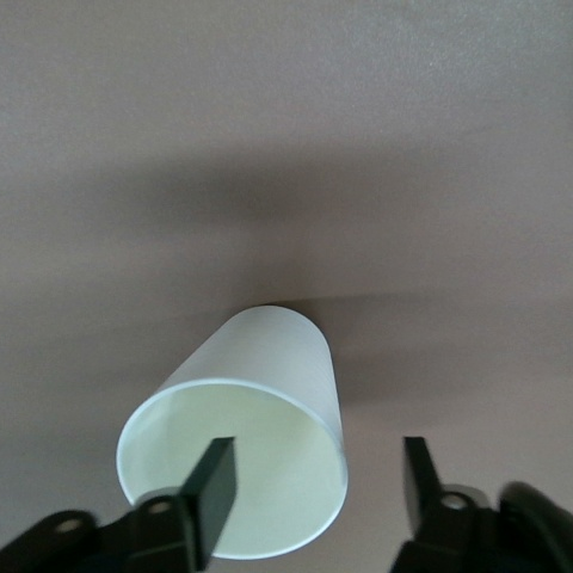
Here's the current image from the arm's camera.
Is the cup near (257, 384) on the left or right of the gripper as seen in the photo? left
